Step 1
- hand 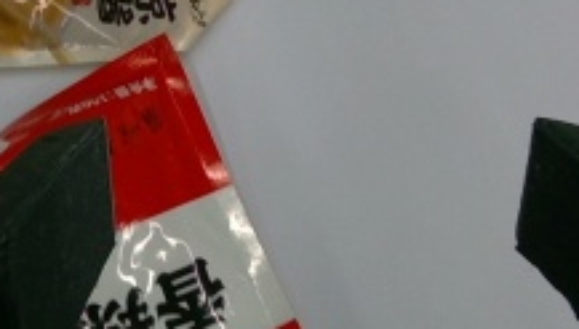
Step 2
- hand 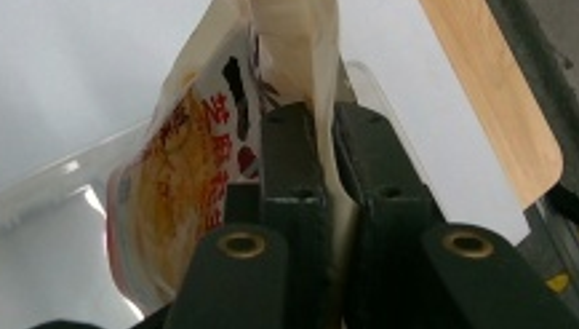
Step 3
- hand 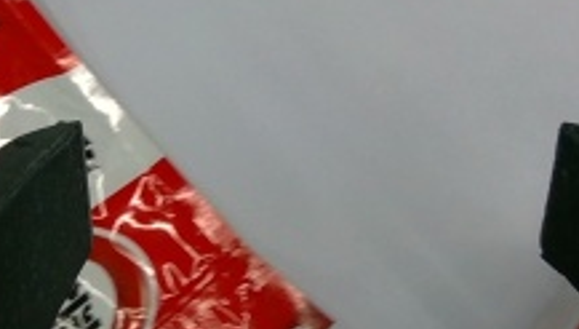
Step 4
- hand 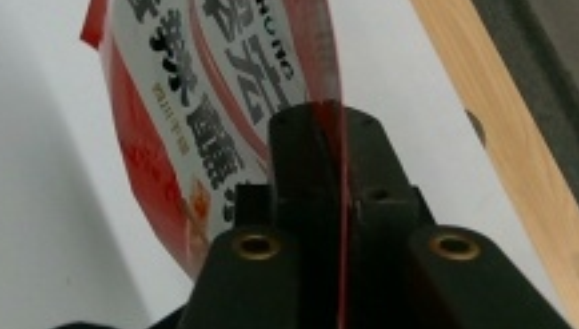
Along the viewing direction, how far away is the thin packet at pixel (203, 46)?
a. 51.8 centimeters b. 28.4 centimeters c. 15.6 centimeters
c. 15.6 centimeters
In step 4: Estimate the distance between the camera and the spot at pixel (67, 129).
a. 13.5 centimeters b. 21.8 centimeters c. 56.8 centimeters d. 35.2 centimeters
d. 35.2 centimeters
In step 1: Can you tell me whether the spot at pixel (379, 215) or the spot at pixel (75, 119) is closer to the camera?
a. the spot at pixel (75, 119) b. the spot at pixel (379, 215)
a. the spot at pixel (75, 119)
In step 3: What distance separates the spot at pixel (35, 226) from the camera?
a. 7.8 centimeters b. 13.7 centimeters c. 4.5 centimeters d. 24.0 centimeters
a. 7.8 centimeters
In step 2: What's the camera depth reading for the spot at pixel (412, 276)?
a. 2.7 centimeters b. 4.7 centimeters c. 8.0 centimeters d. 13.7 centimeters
c. 8.0 centimeters
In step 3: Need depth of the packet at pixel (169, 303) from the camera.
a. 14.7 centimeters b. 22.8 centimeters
b. 22.8 centimeters
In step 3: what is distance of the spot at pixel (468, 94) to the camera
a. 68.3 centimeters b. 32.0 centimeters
b. 32.0 centimeters
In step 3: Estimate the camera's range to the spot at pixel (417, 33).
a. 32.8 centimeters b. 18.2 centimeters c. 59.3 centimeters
a. 32.8 centimeters
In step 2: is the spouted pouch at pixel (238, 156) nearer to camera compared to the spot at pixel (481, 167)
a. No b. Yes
b. Yes
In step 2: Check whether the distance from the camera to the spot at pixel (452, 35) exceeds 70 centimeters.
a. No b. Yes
a. No
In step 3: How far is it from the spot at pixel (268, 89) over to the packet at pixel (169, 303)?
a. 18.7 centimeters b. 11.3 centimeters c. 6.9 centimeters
b. 11.3 centimeters
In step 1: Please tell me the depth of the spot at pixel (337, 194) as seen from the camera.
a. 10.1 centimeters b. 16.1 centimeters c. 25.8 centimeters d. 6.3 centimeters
c. 25.8 centimeters
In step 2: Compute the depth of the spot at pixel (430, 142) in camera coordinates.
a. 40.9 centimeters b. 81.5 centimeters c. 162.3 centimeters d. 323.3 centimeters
a. 40.9 centimeters
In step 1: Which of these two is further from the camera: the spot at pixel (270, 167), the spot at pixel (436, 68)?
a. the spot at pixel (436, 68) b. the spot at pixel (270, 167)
a. the spot at pixel (436, 68)
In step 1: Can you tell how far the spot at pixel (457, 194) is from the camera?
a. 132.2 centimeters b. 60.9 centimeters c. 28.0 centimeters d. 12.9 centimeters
c. 28.0 centimeters
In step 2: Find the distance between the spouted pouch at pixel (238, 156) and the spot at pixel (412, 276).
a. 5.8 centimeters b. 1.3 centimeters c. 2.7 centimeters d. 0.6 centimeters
a. 5.8 centimeters
